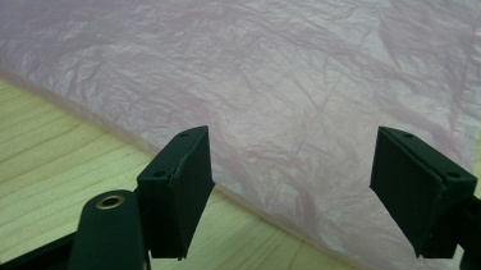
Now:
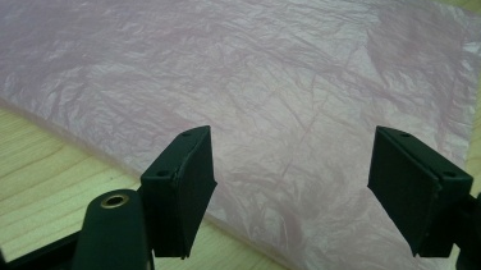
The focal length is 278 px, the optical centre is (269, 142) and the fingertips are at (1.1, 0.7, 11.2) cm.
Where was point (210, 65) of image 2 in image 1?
[223, 47]
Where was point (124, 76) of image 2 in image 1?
[139, 56]
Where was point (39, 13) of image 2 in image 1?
out of view
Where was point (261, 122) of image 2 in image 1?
[274, 101]
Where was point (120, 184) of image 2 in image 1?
[136, 161]
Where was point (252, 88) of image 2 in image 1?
[265, 69]
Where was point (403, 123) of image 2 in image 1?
[416, 104]
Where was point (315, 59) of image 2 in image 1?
[327, 42]
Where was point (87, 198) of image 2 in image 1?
[105, 173]
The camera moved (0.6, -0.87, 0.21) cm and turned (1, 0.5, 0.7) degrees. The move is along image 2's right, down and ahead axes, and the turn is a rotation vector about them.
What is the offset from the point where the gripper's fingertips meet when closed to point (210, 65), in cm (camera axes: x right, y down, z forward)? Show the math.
In image 1: (223, 47)
Lens distortion: small
Corrected for the turn = (223, 47) rotated by (-1, -0.5, -0.7) degrees = (220, 53)
Disparity in y = 53 − 65 = -12 px
Pixels from centre = 53 − 142 = -89 px
Depth = (focal length × move down − pixels from centre × move ahead) / disparity = (278 × (-0.87) − (-89) × 0.21) / (-12) = (-241.86 − (-18.69)) / (-12) = -223.17 / (-12) = 18.6 cm
Right of the camera = (x − centre x) × depth / focal length = (210 − 269) × 18.6 / 278 = -3.9 cm
Down from the camera = (y − centre y) × depth / focal length = (65 − 142) × 18.6 / 278 = -5.2 cm
From the fingertips = (right, down, depth) − fingertips = (-3.9, -5.2, 18.6) − (1.1, 0.7, 11.2) = (-5.0, -5.9, 7.4) cm
Would the fingertips close on that exact spot? no
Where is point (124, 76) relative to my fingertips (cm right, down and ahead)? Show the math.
In image 1: (139, 56)
Lens distortion: small
Corrected for the turn = (139, 56) rotated by (-1, -0.5, -0.7) degrees = (136, 63)
Disparity in y = 63 − 76 = -13 px
Pixels from centre = 63 − 142 = -79 px
Depth = (focal length × move down − pixels from centre × move ahead) / disparity = (278 × (-0.87) − (-79) × 0.21) / (-13) = (-241.86 − (-16.59)) / (-13) = -225.27 / (-13) = 17.3 cm
Right of the camera = (x − centre x) × depth / focal length = (124 − 269) × 17.3 / 278 = -9.0 cm
Down from the camera = (y − centre y) × depth / focal length = (76 − 142) × 17.3 / 278 = -4.1 cm
From the fingertips = (right, down, depth) − fingertips = (-9.0, -4.1, 17.3) − (1.1, 0.7, 11.2) = (-10.1, -4.8, 6.1) cm
Would the fingertips close on that exact spot? no
